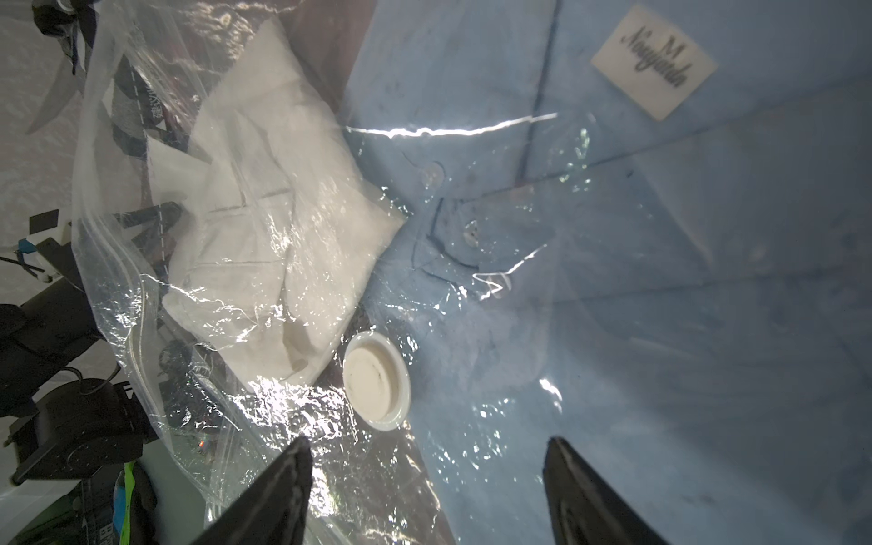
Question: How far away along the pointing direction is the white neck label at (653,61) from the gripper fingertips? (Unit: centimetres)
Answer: 6.2

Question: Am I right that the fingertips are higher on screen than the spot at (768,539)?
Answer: yes

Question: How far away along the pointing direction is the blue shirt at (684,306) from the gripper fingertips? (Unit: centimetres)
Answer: 3.6

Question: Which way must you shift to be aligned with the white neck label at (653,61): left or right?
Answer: right

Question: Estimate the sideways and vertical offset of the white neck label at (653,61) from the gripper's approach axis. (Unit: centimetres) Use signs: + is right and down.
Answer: 7.6, -10.2

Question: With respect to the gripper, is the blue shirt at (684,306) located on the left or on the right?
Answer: right

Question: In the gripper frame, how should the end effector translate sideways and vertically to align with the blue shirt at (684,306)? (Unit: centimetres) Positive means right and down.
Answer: 9.5, -2.6

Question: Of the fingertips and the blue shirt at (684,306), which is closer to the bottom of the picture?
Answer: the fingertips

